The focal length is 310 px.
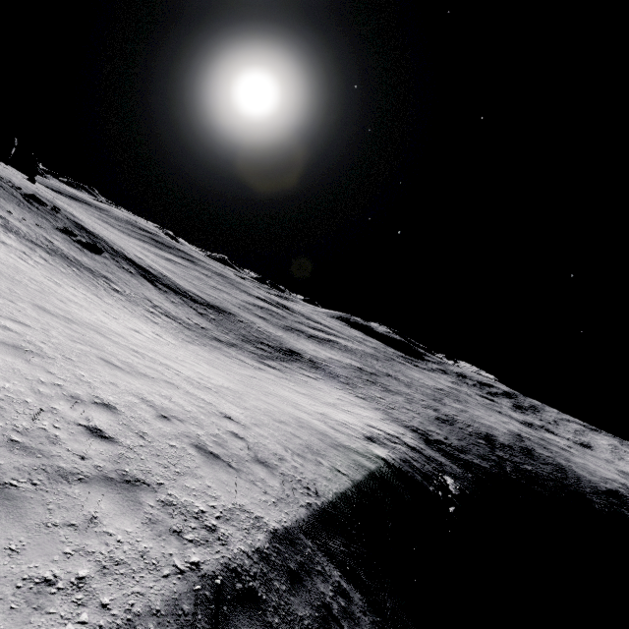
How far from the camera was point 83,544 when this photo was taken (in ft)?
10.7

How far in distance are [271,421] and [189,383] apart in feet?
11.5

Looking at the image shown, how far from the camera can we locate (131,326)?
59.8 ft

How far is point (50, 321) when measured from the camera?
9539mm

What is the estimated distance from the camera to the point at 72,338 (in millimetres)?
9039

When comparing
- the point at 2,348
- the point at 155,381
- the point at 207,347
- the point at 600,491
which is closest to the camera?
the point at 2,348

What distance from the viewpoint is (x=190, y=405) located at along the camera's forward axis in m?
8.85

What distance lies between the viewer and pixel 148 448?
5.61 meters

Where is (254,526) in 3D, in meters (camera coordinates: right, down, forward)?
(-1.04, 3.64, 5.41)

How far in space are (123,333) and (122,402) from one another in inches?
373

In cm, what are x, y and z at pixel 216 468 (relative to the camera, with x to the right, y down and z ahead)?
(-201, 316, 646)

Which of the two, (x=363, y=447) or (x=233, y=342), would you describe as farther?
(x=233, y=342)

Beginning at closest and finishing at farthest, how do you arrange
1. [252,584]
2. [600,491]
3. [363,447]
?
[252,584] → [363,447] → [600,491]

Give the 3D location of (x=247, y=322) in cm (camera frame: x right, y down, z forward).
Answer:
(-1098, 136, 5128)

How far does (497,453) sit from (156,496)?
164 ft

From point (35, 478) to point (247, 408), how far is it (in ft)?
29.5

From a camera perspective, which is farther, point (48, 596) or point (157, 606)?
point (157, 606)

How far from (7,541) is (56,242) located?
113 feet

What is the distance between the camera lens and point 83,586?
2.89 m

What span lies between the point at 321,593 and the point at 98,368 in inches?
271

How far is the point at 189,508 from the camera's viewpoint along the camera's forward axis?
4797 millimetres

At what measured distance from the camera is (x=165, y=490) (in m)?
4.84

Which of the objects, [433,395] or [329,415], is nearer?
[329,415]
